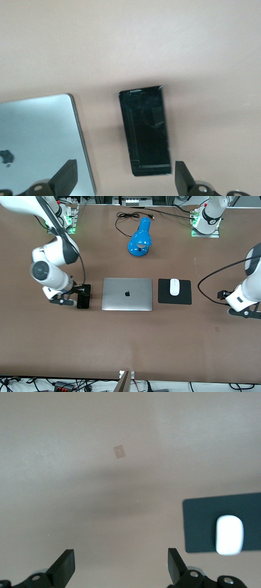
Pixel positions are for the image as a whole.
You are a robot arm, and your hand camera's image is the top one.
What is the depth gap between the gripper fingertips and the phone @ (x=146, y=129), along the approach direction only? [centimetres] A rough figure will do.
12 centimetres.
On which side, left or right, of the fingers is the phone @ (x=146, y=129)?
Right.
